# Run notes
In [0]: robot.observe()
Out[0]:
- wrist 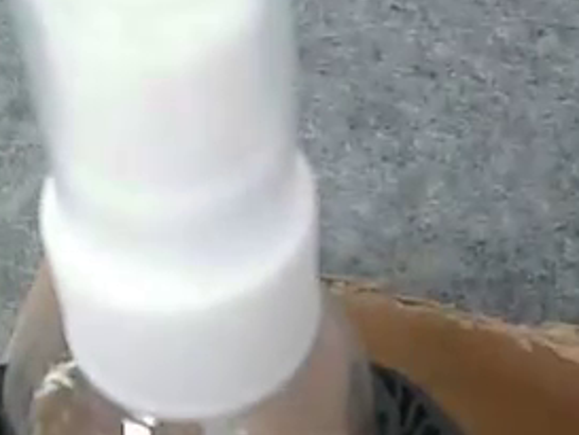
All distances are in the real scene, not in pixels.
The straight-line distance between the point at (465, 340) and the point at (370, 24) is 128 mm.
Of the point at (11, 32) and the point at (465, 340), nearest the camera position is the point at (465, 340).
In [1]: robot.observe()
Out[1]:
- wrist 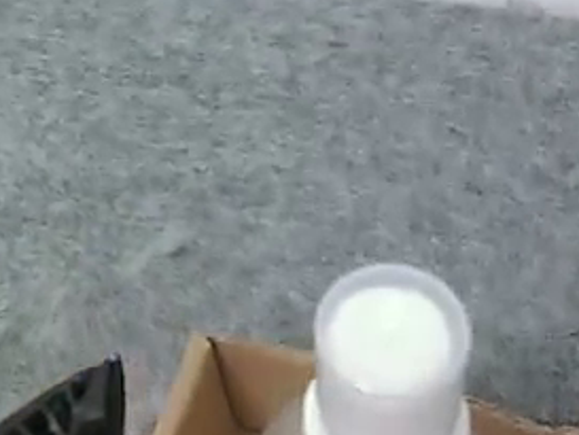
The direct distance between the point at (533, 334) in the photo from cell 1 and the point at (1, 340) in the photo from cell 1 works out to 155 mm.
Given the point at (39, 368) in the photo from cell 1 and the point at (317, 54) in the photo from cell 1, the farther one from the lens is the point at (317, 54) in the photo from cell 1.
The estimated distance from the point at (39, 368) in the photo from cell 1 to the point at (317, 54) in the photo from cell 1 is 147 mm.
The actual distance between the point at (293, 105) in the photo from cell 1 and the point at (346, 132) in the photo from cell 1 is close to 21 mm.
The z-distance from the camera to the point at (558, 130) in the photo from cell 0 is 242 mm.
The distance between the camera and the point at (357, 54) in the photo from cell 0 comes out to 258 mm.
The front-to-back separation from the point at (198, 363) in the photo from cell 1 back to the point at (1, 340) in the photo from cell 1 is 63 mm.
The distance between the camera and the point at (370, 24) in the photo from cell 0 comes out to 264 mm.
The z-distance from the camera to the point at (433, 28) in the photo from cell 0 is 262 mm.
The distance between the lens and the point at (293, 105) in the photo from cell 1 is 327 mm.
